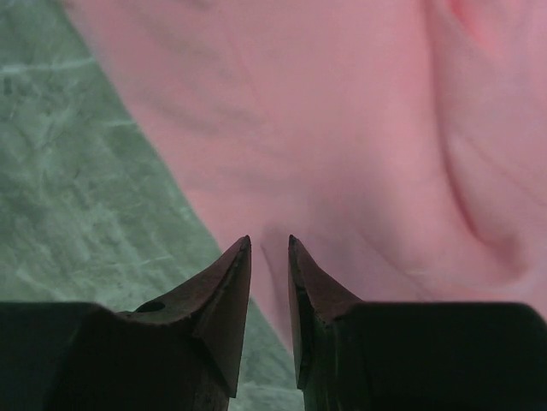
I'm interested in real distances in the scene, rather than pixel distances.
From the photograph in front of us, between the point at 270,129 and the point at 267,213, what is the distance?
0.040 metres

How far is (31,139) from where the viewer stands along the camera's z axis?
177 millimetres

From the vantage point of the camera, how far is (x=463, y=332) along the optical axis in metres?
0.032

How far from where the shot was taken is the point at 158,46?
0.146 meters

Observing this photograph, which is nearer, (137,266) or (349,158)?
(349,158)

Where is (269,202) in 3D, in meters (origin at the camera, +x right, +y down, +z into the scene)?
(-0.005, -0.001, 0.161)

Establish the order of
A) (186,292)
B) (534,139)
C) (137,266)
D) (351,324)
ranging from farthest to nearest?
(137,266) → (534,139) → (186,292) → (351,324)

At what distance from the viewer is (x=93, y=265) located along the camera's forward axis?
0.626ft

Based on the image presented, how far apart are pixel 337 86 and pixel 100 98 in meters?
0.116

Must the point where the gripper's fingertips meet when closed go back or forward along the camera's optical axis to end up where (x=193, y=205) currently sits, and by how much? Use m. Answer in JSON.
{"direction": "forward", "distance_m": 0.019}

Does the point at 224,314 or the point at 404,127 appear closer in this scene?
the point at 224,314

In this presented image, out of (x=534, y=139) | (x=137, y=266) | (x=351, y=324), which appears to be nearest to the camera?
(x=351, y=324)

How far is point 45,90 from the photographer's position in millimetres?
169

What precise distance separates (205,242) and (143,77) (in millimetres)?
85

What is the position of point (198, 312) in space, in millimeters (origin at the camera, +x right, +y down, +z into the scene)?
(-17, 23, 71)

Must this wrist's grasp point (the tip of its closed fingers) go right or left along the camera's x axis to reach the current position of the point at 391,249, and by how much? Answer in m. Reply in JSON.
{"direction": "right", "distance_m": 0.058}

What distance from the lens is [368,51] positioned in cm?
13.9

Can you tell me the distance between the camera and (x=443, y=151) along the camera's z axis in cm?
14.8

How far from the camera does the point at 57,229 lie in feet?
0.617

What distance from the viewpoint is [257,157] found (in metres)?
0.155

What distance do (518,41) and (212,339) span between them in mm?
159

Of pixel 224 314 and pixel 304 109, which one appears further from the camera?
pixel 304 109

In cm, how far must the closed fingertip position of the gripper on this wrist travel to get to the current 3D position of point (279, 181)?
3.0

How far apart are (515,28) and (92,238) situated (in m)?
0.225

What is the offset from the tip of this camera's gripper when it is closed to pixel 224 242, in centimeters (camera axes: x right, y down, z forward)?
(-2.3, 0.1, 2.3)

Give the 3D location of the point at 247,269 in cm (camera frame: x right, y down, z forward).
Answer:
(-1.4, 2.8, 14.3)

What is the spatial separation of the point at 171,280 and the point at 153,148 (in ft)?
0.237
